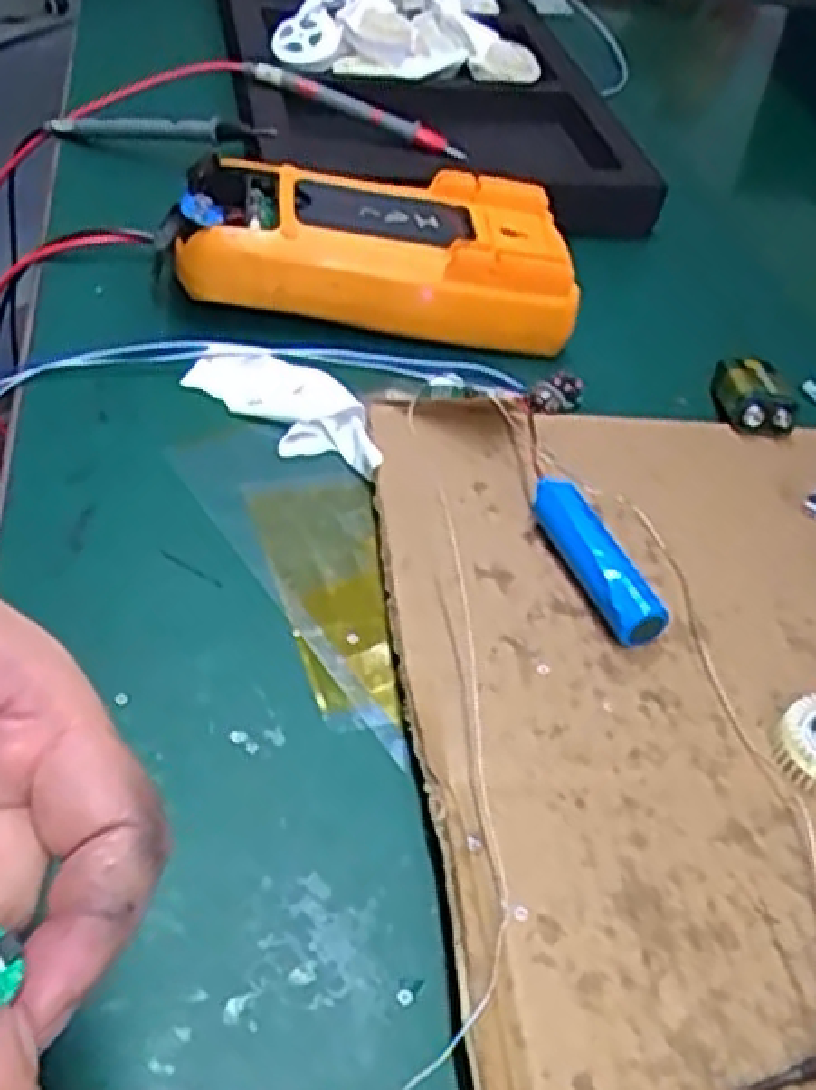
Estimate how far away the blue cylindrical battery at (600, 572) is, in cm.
37.5
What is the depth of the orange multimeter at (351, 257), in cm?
50.1
